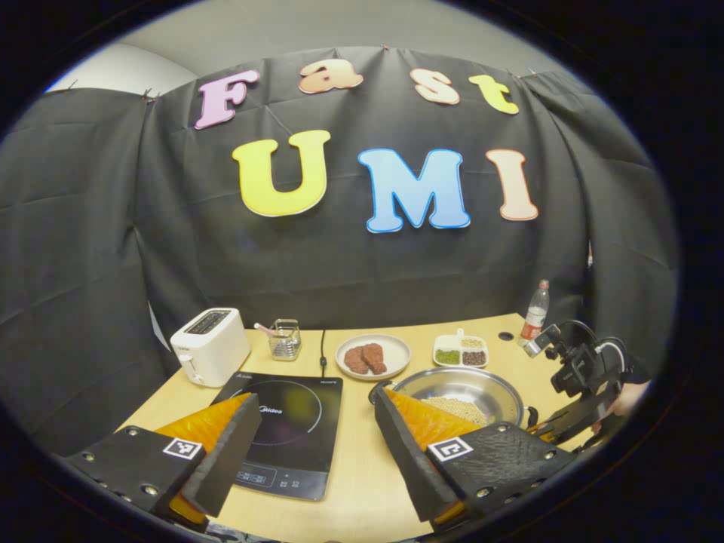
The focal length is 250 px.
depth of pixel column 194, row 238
75.1 centimetres from the camera.

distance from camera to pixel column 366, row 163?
It's 74.3 centimetres away.

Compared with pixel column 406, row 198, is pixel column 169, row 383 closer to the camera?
Yes

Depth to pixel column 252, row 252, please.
Looks like 78.9 centimetres.

